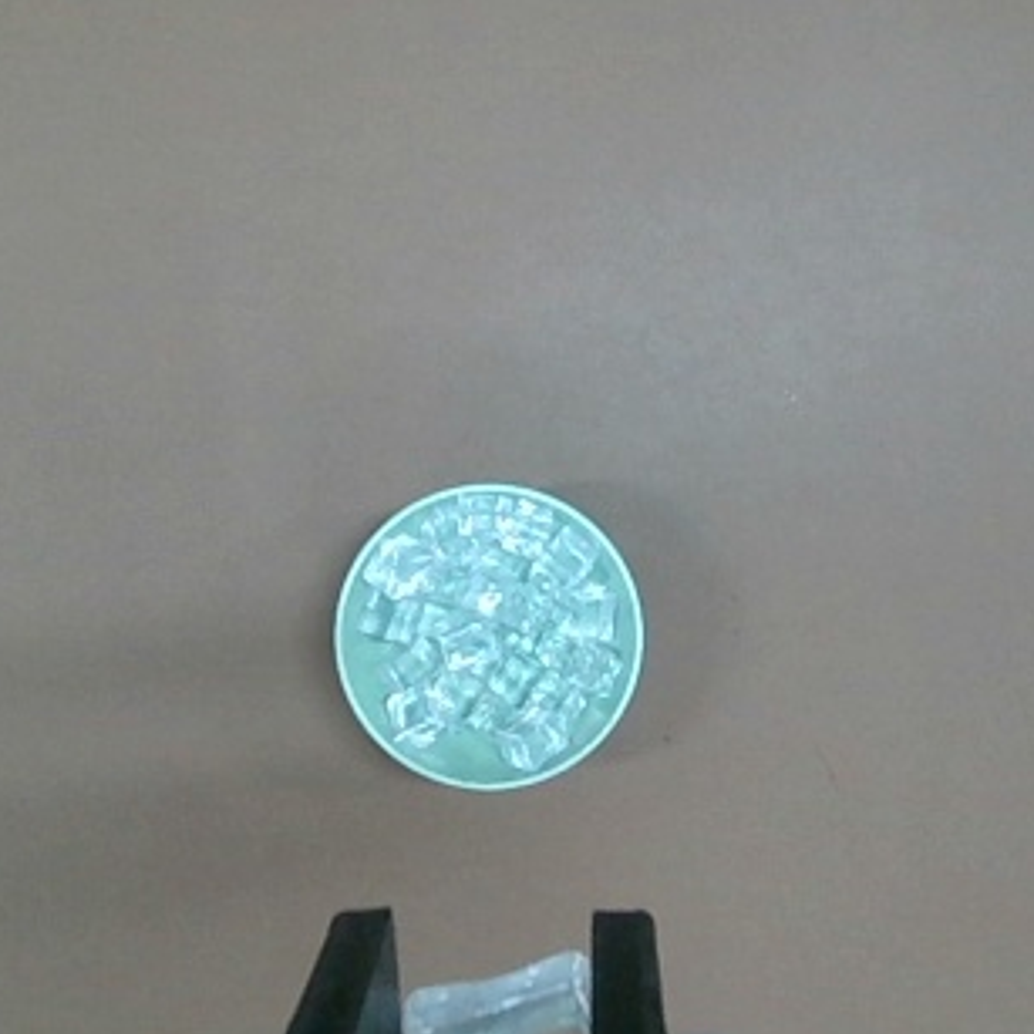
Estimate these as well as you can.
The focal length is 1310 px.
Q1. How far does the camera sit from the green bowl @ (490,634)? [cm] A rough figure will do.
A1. Estimated at 59 centimetres.

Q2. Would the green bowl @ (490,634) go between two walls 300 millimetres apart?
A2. Yes

